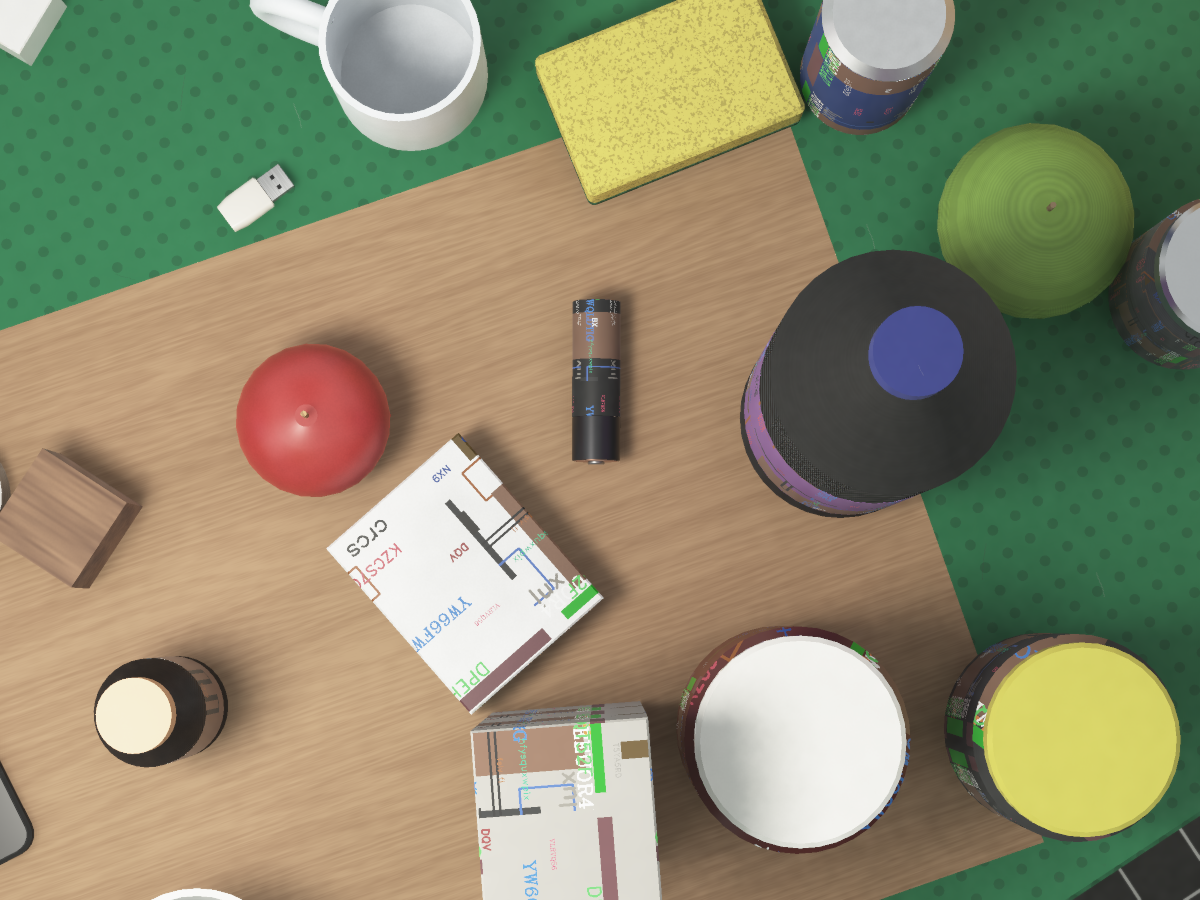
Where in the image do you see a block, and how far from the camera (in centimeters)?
[65, 519], 121.1 centimeters

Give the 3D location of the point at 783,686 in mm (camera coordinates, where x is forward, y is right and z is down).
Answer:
(1106, 71, 91)

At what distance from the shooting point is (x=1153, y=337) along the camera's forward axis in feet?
3.94

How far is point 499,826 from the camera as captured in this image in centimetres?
103.4

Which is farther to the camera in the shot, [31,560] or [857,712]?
[31,560]

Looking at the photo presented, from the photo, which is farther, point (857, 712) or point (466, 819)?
point (466, 819)

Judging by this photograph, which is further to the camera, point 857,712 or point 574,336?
point 574,336

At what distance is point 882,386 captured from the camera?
959 mm

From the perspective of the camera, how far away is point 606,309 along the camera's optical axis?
1.24 meters

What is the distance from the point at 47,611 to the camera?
1251mm

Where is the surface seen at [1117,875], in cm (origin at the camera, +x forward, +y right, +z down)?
(206.3, 37.3, 30.7)

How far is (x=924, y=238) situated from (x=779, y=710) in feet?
0.85

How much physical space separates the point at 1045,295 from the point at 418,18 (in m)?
0.30

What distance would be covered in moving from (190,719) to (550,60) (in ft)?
1.05

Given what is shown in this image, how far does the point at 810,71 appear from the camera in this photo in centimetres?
121.1

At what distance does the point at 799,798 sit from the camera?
3.620 ft

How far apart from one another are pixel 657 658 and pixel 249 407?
0.686 ft

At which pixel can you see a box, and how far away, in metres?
(566, 804), 1.034 metres

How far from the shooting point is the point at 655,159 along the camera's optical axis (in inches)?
48.50
